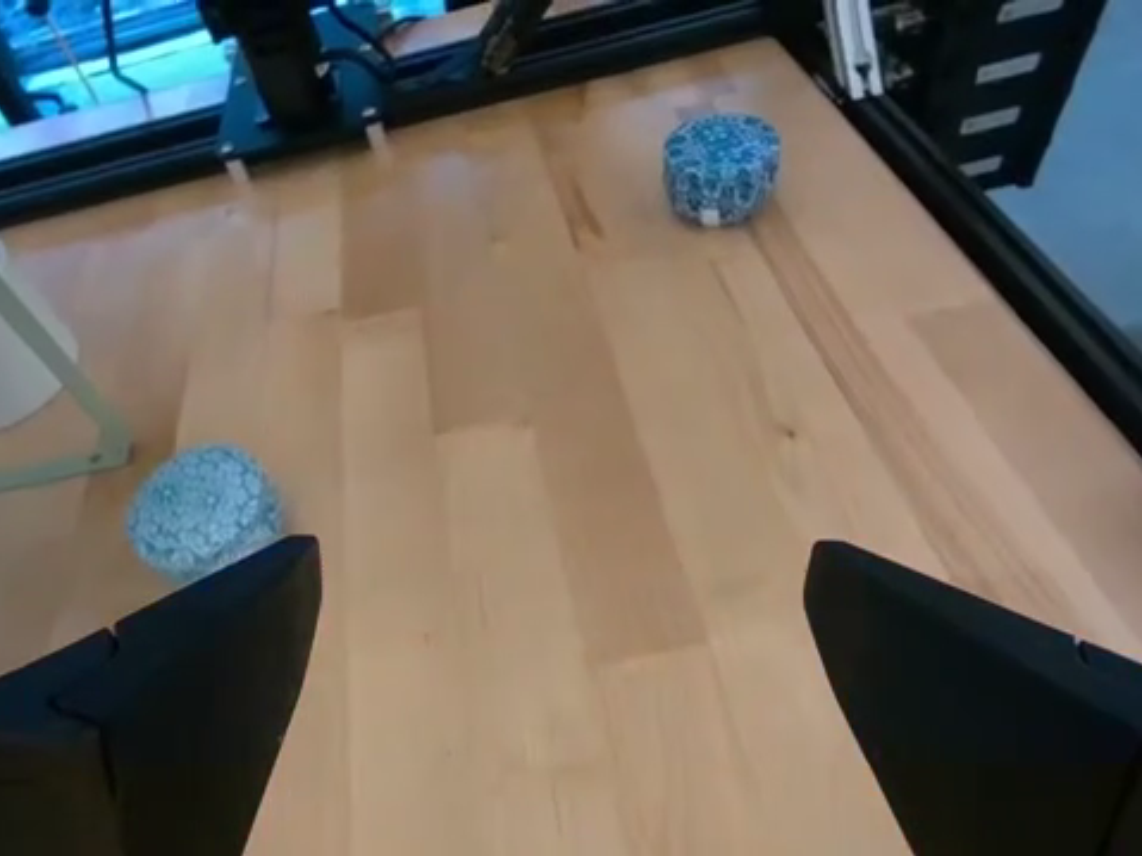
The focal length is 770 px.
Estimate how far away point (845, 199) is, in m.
0.435
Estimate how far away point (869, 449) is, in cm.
33.0
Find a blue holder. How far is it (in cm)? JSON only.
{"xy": [723, 146], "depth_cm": 41.8}
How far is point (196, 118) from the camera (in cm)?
59.8
